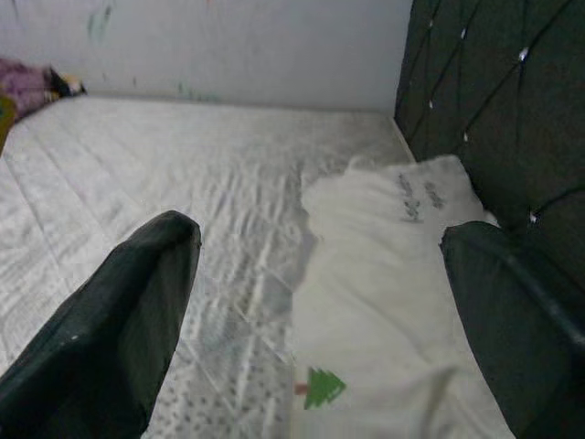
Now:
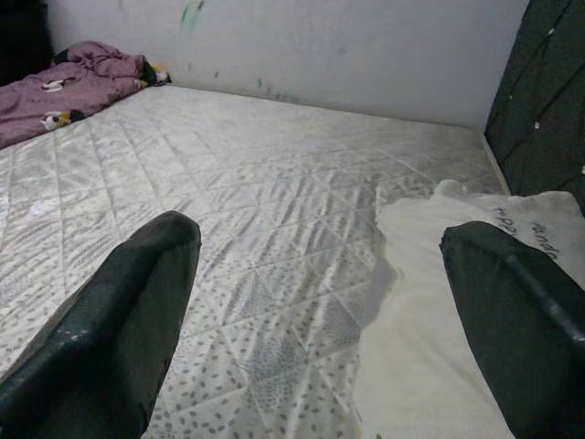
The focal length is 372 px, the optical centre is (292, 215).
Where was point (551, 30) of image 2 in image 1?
[431, 24]
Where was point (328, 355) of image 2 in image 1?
[269, 323]
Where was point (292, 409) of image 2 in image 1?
[240, 373]
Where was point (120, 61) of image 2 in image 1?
[25, 75]
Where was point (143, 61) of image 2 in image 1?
[52, 73]
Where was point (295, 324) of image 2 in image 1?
[236, 301]
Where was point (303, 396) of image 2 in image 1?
[249, 361]
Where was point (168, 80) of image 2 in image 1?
[82, 91]
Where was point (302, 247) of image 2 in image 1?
[236, 234]
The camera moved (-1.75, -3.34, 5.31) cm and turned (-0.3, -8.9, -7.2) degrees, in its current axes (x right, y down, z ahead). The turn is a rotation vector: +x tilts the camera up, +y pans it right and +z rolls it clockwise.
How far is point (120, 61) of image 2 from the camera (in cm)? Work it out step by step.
In image 1: (25, 75)
Lens distortion: small
Corrected for the turn = (25, 75) rotated by (0.3, 8.9, 7.2) degrees = (121, 59)
Disparity in y = 59 - 61 = -2 px, too small to triangulate
Depth by eye ~ 151.2 cm
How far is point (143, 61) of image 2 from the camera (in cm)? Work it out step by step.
In image 1: (52, 73)
Lens distortion: small
Corrected for the turn = (52, 73) rotated by (0.3, 8.9, 7.2) degrees = (144, 59)
Disparity in y = 59 - 61 = -2 px, too small to triangulate
Depth by eye ~ 147.5 cm
